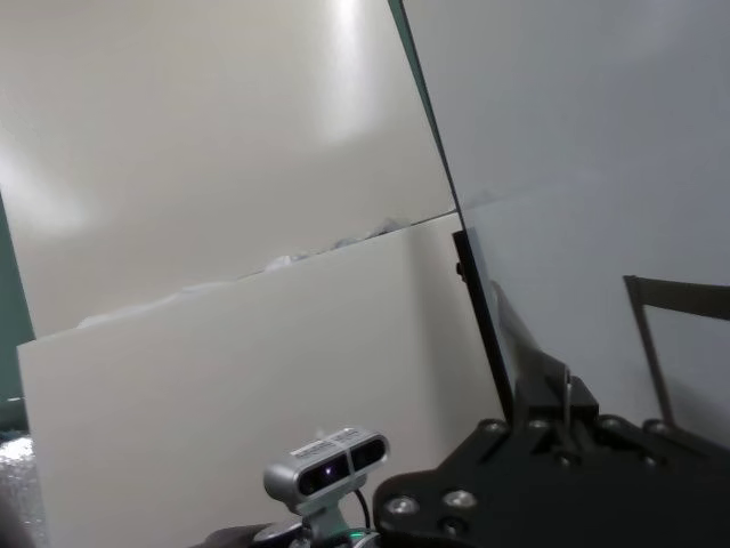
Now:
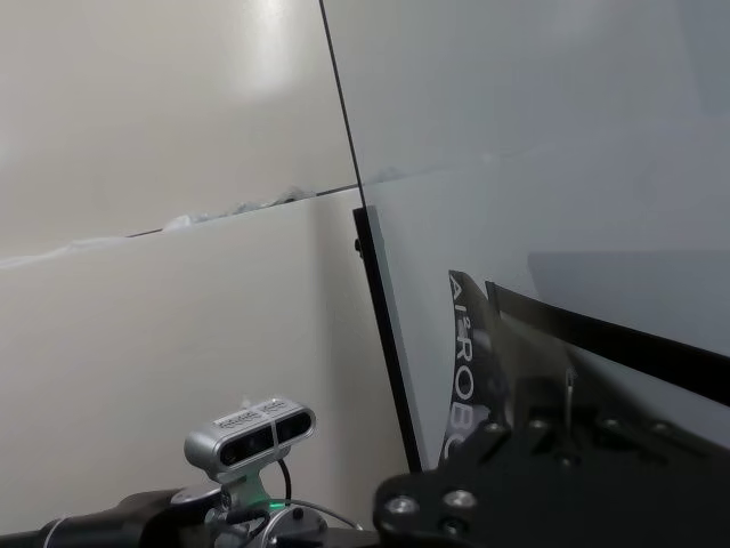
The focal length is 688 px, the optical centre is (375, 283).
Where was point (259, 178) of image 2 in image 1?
[352, 214]
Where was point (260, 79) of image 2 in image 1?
[347, 120]
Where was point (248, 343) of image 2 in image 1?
[354, 375]
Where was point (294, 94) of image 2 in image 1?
[380, 130]
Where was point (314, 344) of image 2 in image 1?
[420, 372]
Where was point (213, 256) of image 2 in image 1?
[315, 291]
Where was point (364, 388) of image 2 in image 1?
[475, 414]
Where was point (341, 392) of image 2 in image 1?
[452, 419]
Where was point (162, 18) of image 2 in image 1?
[251, 73]
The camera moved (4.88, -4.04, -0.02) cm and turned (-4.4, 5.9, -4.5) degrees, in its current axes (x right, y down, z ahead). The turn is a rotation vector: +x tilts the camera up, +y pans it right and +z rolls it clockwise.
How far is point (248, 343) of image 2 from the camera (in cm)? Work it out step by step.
Match in image 1: (354, 375)
Lens distortion: small
Corrected for the turn = (354, 375) rotated by (4.4, -5.9, 4.5) degrees = (278, 318)
Shift in x = 278 - 248 = 30 px
Pixels from centre = 278 - 375 = -97 px
Depth = (focal length * move right - pixels from centre * move ahead) / shift = (688 * 4.88 - (-97) * (-0.02)) / 30 = (3357.44 - 1.94) / 30 = 3355.5 / 30 = 111.8 cm
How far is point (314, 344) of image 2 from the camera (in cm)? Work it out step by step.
Match in image 1: (420, 372)
Lens distortion: small
Corrected for the turn = (420, 372) rotated by (4.4, -5.9, 4.5) degrees = (344, 319)
Shift in x = 344 - 314 = 30 px
Pixels from centre = 344 - 375 = -31 px
Depth = (focal length * move right - pixels from centre * move ahead) / shift = (688 * 4.88 - (-31) * (-0.02)) / 30 = (3357.44 - 0.62) / 30 = 3356.82 / 30 = 111.9 cm
